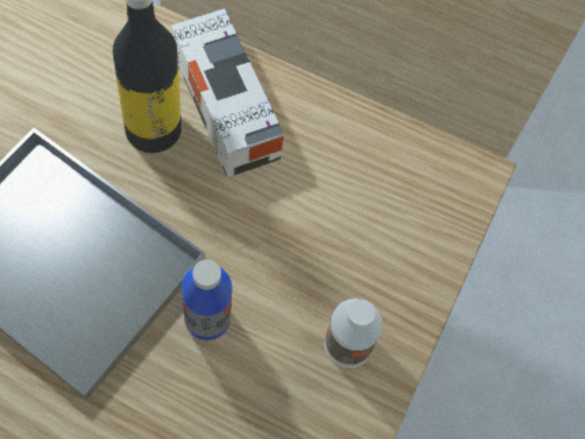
**Please give distance of the spot at (216, 42) from the box near (227, 93). Tell me briefly.**
Around 0.08 meters, point to point.

**Camera distance of the bottle near (147, 74)? Tell me briefly.**
I'd say 1.12 meters.

**Has the box near (227, 93) got more than 0.63 meters of space between it and the camera? Answer yes or no.**
Yes

